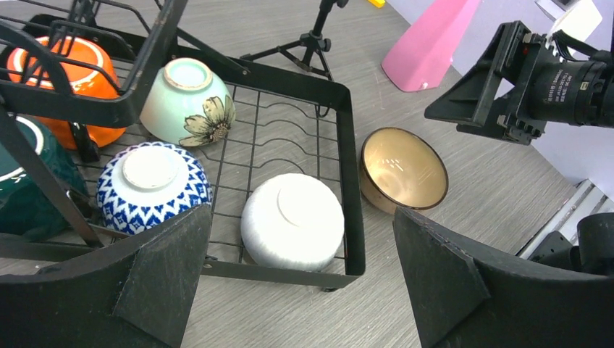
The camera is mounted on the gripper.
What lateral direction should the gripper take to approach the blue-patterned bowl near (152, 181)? Left.
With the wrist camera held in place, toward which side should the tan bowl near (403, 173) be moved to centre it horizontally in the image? Left.
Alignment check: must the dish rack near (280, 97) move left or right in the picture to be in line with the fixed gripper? Right.
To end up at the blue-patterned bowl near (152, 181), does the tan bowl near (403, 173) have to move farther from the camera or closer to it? Closer.
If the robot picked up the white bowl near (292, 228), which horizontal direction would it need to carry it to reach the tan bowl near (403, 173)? Right.
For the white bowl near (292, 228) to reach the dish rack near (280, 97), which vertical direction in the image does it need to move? Up.
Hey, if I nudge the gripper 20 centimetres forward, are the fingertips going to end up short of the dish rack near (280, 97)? Yes.
